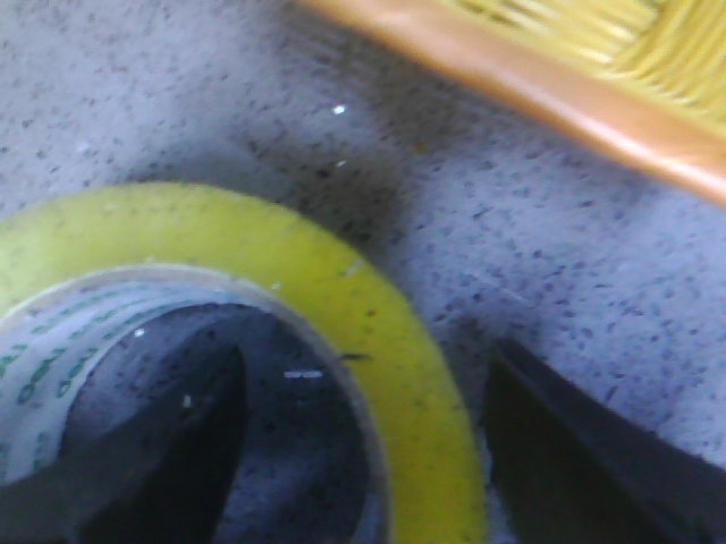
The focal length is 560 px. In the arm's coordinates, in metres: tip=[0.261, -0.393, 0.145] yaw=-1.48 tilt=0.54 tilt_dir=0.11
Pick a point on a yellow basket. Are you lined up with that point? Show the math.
Yellow basket: at (626, 74)
Where the gripper would land: (361, 408)
Offset right in the picture ≈ 0.039 m
Offset up in the picture ≈ 0.055 m
Picture right, in the arm's axes = (cos(yaw), sin(yaw)) = (cos(-1.48), sin(-1.48)) = (0.091, -0.996)
Picture up, in the arm's axes = (-sin(yaw), cos(yaw)) = (0.996, 0.091)
Move = offset right × picture right + offset up × picture up = 0.039 × (0.091, -0.996) + 0.055 × (0.996, 0.091) = (0.058, -0.034) m
Target = tip + move = (0.261, -0.393) + (0.058, -0.034) = (0.319, -0.427) m
Length of the move = √(0.058² + (-0.034)²) = 0.067 m
Lined up (within 0.02 m)? 0.067 ≥ 0.02, so no
